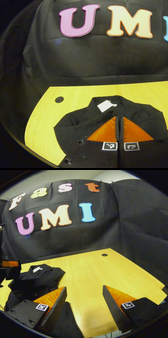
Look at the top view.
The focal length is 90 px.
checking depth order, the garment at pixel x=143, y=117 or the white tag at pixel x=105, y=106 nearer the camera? The garment at pixel x=143, y=117 and the white tag at pixel x=105, y=106 differ in depth, and the closer of them is the garment.
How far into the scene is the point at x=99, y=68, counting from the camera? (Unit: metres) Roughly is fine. The estimated depth of the point at x=99, y=68 from the camera is 0.64 metres.
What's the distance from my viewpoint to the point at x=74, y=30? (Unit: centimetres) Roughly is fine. The camera is separated from the point at x=74, y=30 by 53 centimetres.
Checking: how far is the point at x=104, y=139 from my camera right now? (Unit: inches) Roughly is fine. The z-distance from the camera to the point at x=104, y=139 is 3 inches.
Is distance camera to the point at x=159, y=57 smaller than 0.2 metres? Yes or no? No.
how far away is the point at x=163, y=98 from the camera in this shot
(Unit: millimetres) The camera is separated from the point at x=163, y=98 by 294 millimetres.
